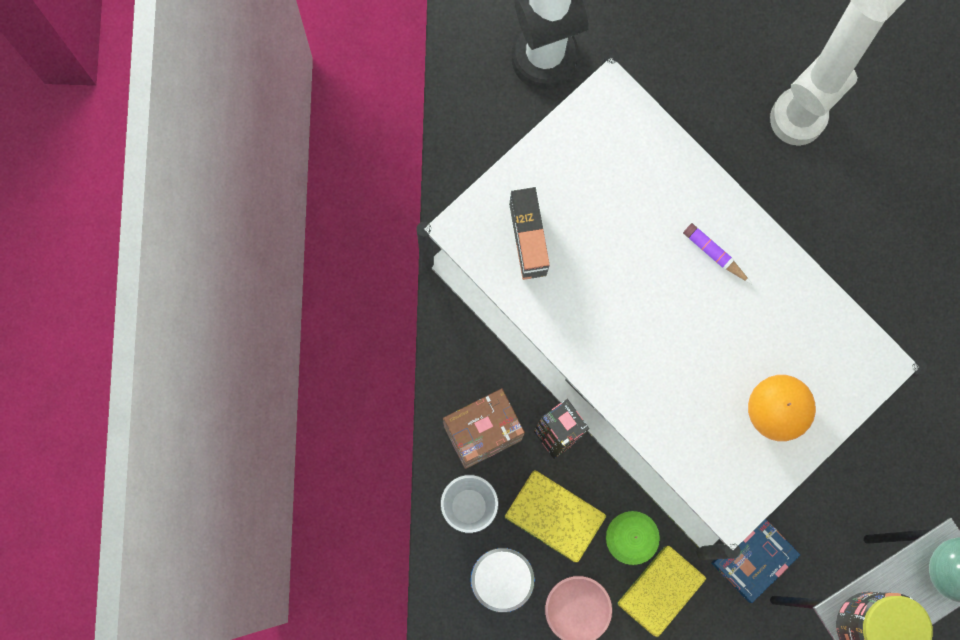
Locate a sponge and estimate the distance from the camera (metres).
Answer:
[661, 591], 1.909 metres

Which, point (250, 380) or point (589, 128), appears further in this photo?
point (250, 380)

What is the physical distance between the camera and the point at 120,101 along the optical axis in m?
2.985

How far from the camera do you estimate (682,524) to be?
76.62 inches

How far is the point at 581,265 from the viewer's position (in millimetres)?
1793

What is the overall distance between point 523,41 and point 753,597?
0.759 m

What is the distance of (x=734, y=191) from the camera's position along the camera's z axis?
180.9 centimetres

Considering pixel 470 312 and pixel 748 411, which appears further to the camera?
pixel 470 312

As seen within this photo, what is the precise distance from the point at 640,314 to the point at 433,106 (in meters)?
0.444

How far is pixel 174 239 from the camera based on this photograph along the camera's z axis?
1.637 metres

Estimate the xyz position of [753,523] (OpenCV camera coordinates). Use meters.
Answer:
(0.306, 0.227, 1.749)

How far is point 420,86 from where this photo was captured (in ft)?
9.834

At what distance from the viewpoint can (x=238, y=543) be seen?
7.127ft

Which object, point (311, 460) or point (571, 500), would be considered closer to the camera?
point (571, 500)

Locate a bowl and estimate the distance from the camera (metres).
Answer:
[578,609], 1.935 metres

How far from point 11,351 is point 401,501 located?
30.57 inches

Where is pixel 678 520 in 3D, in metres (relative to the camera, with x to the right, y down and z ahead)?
(0.247, 0.249, 1.947)

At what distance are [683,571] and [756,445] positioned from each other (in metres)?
0.232

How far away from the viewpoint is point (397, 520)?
9.403ft
